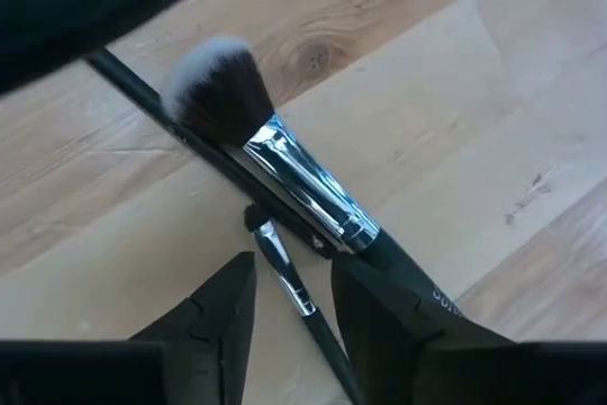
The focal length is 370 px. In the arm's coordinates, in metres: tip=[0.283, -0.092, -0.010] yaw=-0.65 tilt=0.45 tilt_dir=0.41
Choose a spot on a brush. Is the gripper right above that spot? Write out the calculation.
Brush: pixel (257, 223)
Spot straight below the gripper: (295, 269)
Offset right in the image ≈ -0.012 m
Offset up in the image ≈ 0.014 m
Image right, in the arm's axes = (cos(yaw), sin(yaw)) = (cos(-0.65), sin(-0.65)) = (0.796, -0.605)
Image up, in the arm's axes = (-sin(yaw), cos(yaw)) = (0.605, 0.796)
Move = offset right × image right + offset up × image up = -0.012 × (0.796, -0.605) + 0.014 × (0.605, 0.796) = (-0.001, 0.018) m
Goal = tip + move = (0.283, -0.092) + (-0.001, 0.018) = (0.282, -0.074) m
Distance to move = √((-0.001)² + 0.018²) = 0.018 m
Lined up (within 0.02 m)? 0.018 < 0.02, so yes
